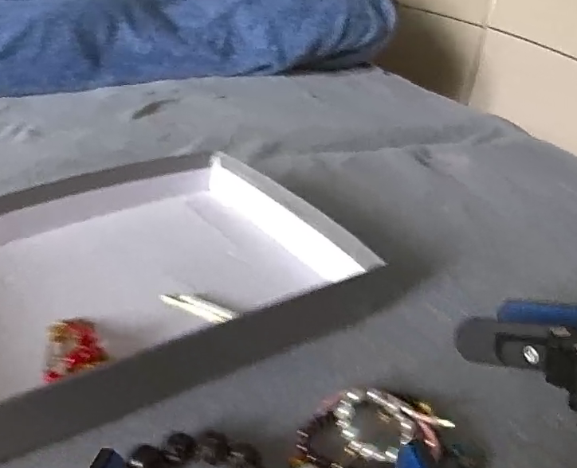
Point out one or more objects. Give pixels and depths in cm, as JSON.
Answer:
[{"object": "shallow white cardboard tray", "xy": [105, 395], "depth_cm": 18.4}]

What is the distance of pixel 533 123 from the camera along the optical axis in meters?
1.349

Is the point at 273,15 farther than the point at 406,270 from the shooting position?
Yes

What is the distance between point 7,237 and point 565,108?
1.416 m

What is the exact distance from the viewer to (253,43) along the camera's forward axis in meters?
0.943

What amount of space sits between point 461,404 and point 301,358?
89 millimetres

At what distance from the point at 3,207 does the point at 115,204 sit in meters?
0.086

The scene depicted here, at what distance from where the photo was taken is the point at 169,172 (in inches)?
14.78

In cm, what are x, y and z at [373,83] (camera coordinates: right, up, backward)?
(17.4, 31.4, -97.4)

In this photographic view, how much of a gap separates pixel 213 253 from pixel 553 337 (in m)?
0.222

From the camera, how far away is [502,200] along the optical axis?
1.652 ft

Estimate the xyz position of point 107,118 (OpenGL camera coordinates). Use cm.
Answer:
(-22.3, 15.4, -58.1)

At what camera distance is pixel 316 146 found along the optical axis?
0.573m

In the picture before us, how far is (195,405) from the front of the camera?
21.1 cm

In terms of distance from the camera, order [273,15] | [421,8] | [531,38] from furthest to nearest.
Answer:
[421,8]
[531,38]
[273,15]

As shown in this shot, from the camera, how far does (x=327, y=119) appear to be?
0.681 m

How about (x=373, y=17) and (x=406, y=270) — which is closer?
(x=406, y=270)

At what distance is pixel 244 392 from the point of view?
0.732ft
